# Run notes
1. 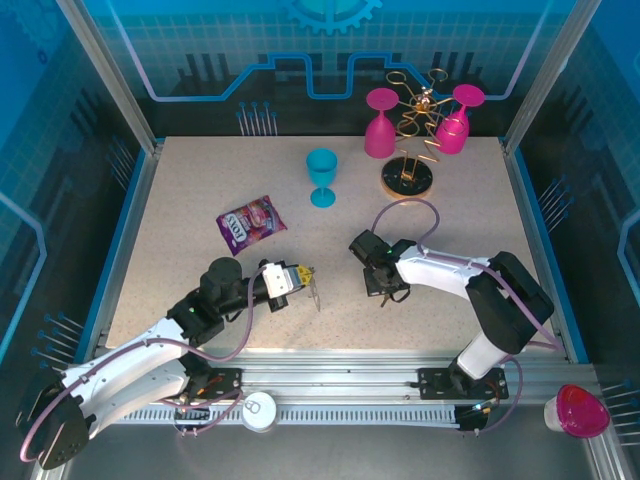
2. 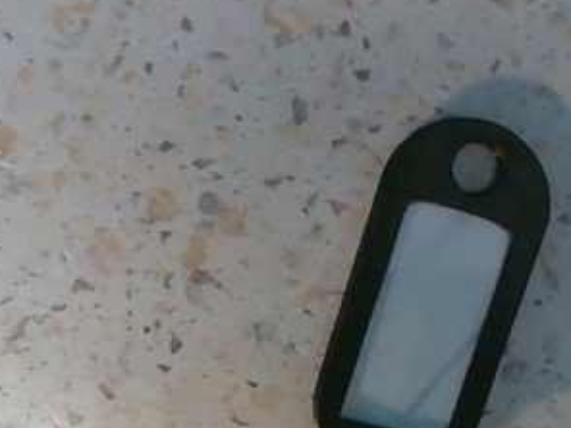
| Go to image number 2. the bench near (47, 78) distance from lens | 94 mm. |
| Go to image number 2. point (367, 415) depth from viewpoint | 98 mm. |
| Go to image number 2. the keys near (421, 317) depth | 97 mm. |
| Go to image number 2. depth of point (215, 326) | 98 mm. |
